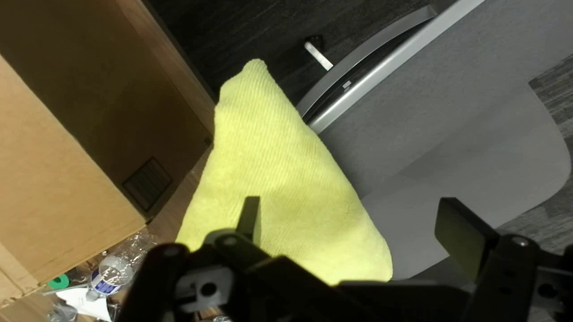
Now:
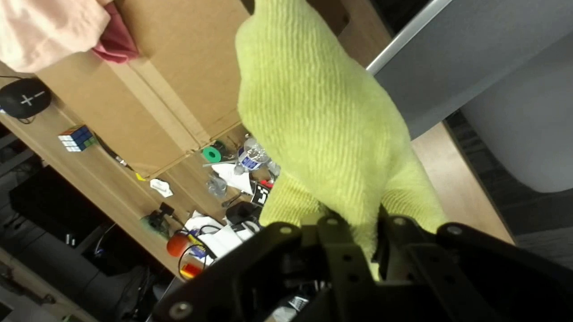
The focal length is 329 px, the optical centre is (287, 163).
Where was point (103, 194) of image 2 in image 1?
out of view
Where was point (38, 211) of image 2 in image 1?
out of view
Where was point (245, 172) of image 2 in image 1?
[100, 298]
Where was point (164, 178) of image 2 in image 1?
out of view
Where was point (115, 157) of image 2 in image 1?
out of view
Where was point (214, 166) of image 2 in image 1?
[59, 292]
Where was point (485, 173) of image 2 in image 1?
hidden
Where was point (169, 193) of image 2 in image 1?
out of view
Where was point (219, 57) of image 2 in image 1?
[51, 195]
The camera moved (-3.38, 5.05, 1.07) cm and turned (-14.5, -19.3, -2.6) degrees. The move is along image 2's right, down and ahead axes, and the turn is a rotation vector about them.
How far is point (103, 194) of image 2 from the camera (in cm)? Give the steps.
Match in image 1: out of view, so can't triangulate
Estimated depth ~ 119.8 cm
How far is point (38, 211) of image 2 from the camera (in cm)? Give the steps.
Match in image 1: out of view, so can't triangulate
Estimated depth ~ 208.2 cm
